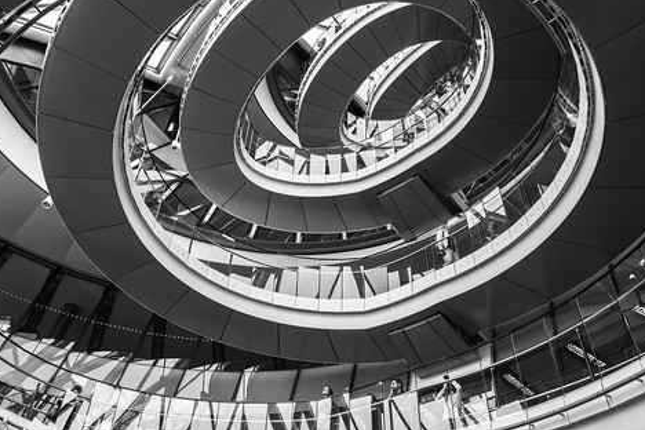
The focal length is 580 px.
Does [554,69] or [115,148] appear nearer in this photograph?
[115,148]

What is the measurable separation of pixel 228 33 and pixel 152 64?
222 inches

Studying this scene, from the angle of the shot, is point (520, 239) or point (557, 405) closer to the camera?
point (557, 405)

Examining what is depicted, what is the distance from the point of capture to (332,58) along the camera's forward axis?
1535 cm

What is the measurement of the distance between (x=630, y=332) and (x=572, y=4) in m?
3.48

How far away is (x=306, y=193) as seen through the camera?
12.6 m

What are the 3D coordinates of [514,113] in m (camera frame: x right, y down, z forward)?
(3.74, -1.97, 11.27)

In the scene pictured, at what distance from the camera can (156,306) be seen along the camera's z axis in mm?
10974

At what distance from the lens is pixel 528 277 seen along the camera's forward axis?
9660mm

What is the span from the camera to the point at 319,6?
10.5 meters

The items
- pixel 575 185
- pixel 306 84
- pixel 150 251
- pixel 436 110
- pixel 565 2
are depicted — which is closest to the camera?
pixel 565 2

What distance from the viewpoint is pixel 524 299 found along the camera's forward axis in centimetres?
1018

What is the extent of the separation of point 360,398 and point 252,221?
628cm

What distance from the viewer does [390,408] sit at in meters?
8.09

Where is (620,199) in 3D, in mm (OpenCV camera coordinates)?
(4161, -225, 8152)

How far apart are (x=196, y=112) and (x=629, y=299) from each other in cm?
785

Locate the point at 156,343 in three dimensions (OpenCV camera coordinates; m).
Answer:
(-4.44, 3.44, 15.44)

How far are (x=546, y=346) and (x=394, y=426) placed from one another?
2.29 meters

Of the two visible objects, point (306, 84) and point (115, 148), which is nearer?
point (115, 148)

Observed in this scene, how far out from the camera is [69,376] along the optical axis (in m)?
9.25

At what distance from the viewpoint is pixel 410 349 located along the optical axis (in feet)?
36.2

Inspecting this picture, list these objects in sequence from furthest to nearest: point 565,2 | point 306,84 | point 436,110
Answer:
point 306,84 → point 436,110 → point 565,2

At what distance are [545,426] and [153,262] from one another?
6.54 metres
